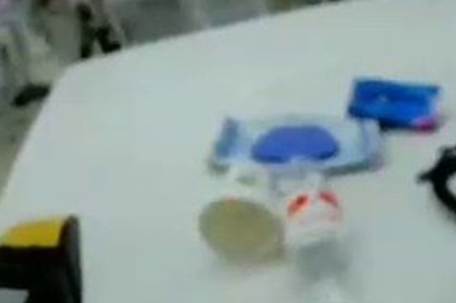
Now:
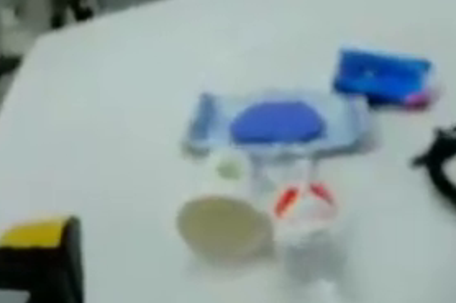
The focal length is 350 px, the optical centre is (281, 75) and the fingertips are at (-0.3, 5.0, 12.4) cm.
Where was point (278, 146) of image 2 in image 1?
[294, 163]
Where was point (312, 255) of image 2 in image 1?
[322, 253]
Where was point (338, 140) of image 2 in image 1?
[350, 158]
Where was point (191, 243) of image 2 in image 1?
[212, 245]
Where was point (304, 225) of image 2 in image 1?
[313, 224]
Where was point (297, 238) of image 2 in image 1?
[307, 237]
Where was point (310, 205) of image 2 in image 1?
[319, 210]
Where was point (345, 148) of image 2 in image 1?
[356, 165]
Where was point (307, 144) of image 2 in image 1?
[321, 162]
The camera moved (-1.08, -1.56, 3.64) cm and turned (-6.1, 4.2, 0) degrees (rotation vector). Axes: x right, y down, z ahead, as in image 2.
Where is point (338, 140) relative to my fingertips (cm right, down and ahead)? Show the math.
In image 1: (350, 158)
Lens distortion: too large to triangulate
Estimated depth ≈ 37.6 cm
Right of the camera ≈ 6.3 cm
Down from the camera ≈ 7.1 cm
From the fingertips = (right, down, depth) − fingertips = (6.3, 7.1, 37.6) − (-0.3, 5.0, 12.4) = (6.6, 2.1, 25.2) cm
Would the fingertips close on that exact spot? no
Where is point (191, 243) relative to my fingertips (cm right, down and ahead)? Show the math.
In image 1: (212, 245)
Lens distortion: large, but it mostly cancels out here
Without the rotation = (212, 245) rotated by (6.1, -4.2, 0) degrees = (189, 203)
Disparity in y = 203 − 243 = -40 px
Pixels from centre = 203 − 75 = 128 px
Depth = (focal length × move down − pixels from centre × move ahead) / disparity = (350 × (-1.56) − 128 × 3.64) / (-40) = (-546 − 465.92) / (-40) = -1011.92 / (-40) = 25.3 cm
Right of the camera ≈ -7.3 cm
Down from the camera ≈ 13.6 cm
From the fingertips = (right, down, depth) − fingertips = (-7.3, 13.6, 25.3) − (-0.3, 5.0, 12.4) = (-7.0, 8.6, 12.9) cm
Would the fingertips close on that exact spot? no
